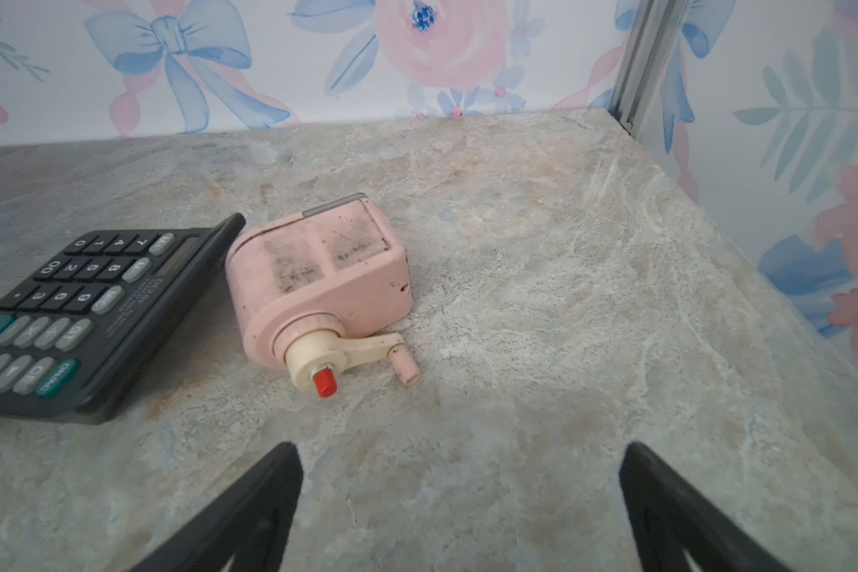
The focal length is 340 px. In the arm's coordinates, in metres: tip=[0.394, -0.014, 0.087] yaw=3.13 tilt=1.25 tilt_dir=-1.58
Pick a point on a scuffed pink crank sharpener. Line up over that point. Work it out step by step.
Scuffed pink crank sharpener: pixel (320, 280)
Going straight down, the gripper lands at: (464, 526)
Offset right in the picture ~ -0.072 m
Offset up in the picture ~ 0.082 m
Picture right, in the arm's axes = (cos(yaw), sin(yaw)) = (cos(3.13), sin(3.13)) = (-1.000, 0.012)
Picture up, in the arm's axes = (-sin(yaw), cos(yaw)) = (-0.012, -1.000)
Move = offset right * picture right + offset up * picture up = -0.072 * (-1.000, 0.012) + 0.082 * (-0.012, -1.000) = (0.071, -0.083) m
Target = tip + move = (0.394, -0.014) + (0.071, -0.083) = (0.465, -0.097) m
Length of the move = sqrt(0.071**2 + (-0.083)**2) = 0.109 m
Lined up to begin with (within 0.02 m)? 0.109 >= 0.02, so no
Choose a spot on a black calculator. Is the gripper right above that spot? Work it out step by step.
Black calculator: pixel (100, 302)
Going straight down, the gripper lands at: (464, 526)
Offset right in the picture ~ -0.206 m
Offset up in the picture ~ 0.090 m
Picture right, in the arm's axes = (cos(yaw), sin(yaw)) = (cos(3.13), sin(3.13)) = (-1.000, 0.012)
Picture up, in the arm's axes = (-sin(yaw), cos(yaw)) = (-0.012, -1.000)
Move = offset right * picture right + offset up * picture up = -0.206 * (-1.000, 0.012) + 0.090 * (-0.012, -1.000) = (0.205, -0.092) m
Target = tip + move = (0.394, -0.014) + (0.205, -0.092) = (0.599, -0.106) m
Length of the move = sqrt(0.205**2 + (-0.092)**2) = 0.225 m
Lined up (within 0.02 m)? 0.225 >= 0.02, so no
